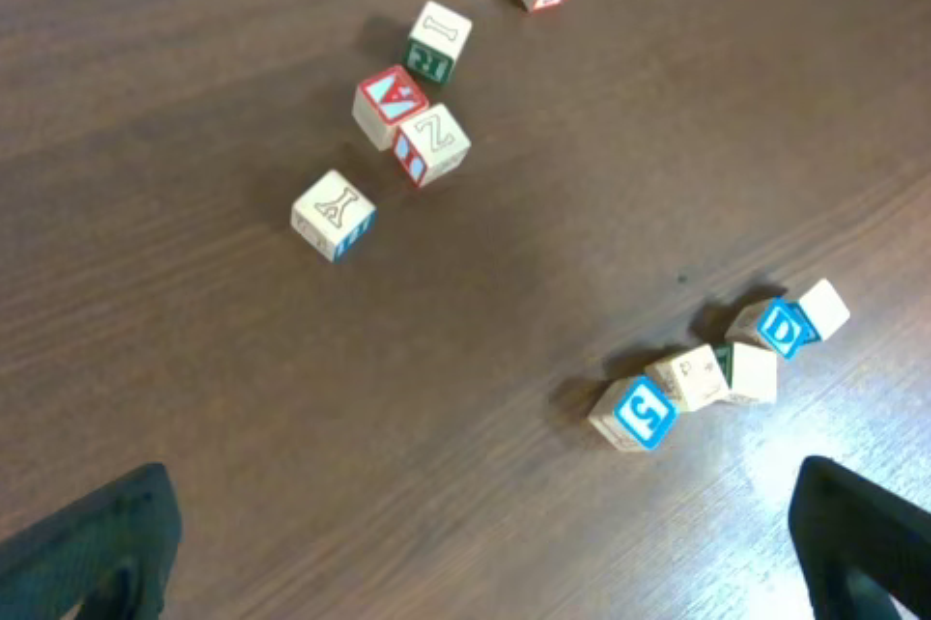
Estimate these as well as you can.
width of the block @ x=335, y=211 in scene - 3.6 centimeters.
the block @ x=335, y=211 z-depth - 31.8 centimeters.
